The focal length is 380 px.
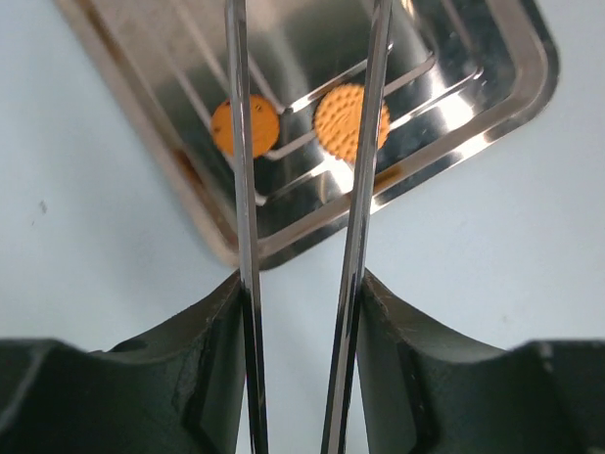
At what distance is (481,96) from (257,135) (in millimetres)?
151

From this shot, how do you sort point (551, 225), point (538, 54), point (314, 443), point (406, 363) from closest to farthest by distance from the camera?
point (406, 363)
point (538, 54)
point (551, 225)
point (314, 443)

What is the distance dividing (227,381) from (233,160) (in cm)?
18.1

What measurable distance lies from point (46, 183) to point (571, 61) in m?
0.365

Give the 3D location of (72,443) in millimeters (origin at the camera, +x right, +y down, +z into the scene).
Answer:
(-25, 24, 42)

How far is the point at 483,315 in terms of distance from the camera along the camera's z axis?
0.275 meters

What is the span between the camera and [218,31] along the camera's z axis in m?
0.249

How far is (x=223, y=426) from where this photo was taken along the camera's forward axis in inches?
3.79

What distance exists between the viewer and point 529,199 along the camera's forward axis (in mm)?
262

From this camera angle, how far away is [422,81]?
252mm

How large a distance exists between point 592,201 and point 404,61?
0.163 m

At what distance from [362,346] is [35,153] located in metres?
0.263

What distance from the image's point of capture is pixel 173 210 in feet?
0.874

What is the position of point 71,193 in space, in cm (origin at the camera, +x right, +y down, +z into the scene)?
(-16.0, -2.3, 26.6)

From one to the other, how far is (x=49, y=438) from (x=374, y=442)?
0.286 ft

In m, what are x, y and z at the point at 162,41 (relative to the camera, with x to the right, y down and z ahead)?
(-0.091, -0.122, 0.251)

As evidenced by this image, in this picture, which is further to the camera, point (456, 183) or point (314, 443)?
point (314, 443)

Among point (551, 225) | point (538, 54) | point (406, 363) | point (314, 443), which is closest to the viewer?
point (406, 363)

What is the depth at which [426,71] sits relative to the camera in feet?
0.825

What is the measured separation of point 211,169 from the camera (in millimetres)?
262

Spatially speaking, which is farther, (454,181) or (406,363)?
(454,181)

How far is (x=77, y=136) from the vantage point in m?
0.260
